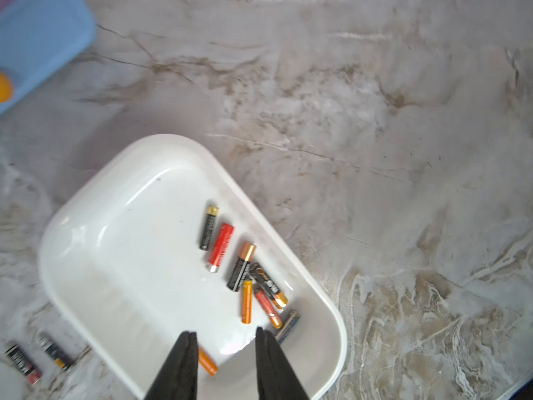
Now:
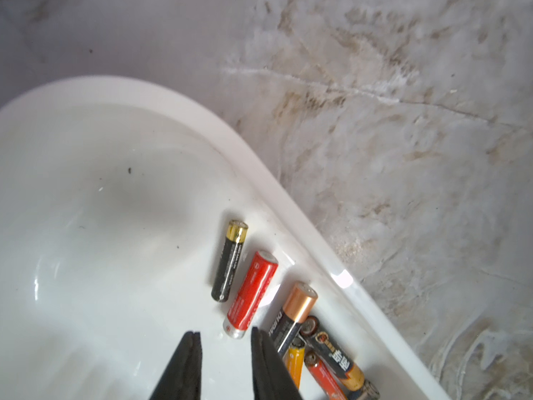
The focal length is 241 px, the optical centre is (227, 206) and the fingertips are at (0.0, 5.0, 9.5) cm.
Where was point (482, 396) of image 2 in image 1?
[367, 323]
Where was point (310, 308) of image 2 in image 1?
[253, 252]
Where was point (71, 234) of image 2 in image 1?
[123, 213]
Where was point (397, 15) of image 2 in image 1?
[281, 114]
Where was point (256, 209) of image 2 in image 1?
[223, 199]
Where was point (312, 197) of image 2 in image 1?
[252, 194]
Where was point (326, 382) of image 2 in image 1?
[265, 304]
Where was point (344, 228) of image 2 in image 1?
[269, 211]
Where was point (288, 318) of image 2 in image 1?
[241, 259]
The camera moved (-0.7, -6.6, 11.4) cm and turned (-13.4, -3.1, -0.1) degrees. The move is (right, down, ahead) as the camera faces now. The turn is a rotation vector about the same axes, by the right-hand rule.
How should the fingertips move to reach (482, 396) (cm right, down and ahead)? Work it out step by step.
In image 1: (367, 323)
Lens distortion: small
Without the rotation = (367, 323) rotated by (13.4, 3.1, 0.1) degrees = (373, 262)
Disparity in y = 262 - 396 = -134 px
Pixels from centre = 262 - 206 = 56 px
Depth = (focal length · move down - pixels from centre · move ahead) / disparity = (241 · (-6.6) - 56 · 11.4) / (-134) = (-1590.6 - 638.4) / (-134) = -2229 / (-134) = 16.6 cm
Right of the camera ≈ 17.7 cm
Down from the camera ≈ 12.2 cm
From the fingertips = (right, down, depth) - fingertips = (17.7, 12.2, 16.6) - (0.0, 5.0, 9.5) = (17.7, 7.2, 7.1) cm
Would the fingertips close on that exact spot? no
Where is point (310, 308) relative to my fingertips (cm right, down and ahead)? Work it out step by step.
In image 1: (253, 252)
Lens distortion: small
Without the rotation = (253, 252) rotated by (13.4, 3.1, 0.1) degrees = (266, 195)
Disparity in y = 195 - 308 = -113 px
Pixels from centre = 195 - 206 = -11 px
Depth = (focal length · move down - pixels from centre · move ahead) / disparity = (241 · (-6.6) - (-11) · 11.4) / (-113) = (-1590.6 - (-125.4)) / (-113) = -1465.2 / (-113) = 13.0 cm
Right of the camera ≈ 4.4 cm
Down from the camera ≈ 5.1 cm
From the fingertips = (right, down, depth) - fingertips = (4.4, 5.1, 13.0) - (0.0, 5.0, 9.5) = (4.4, 0.1, 3.5) cm
Would the fingertips close on that exact spot? no
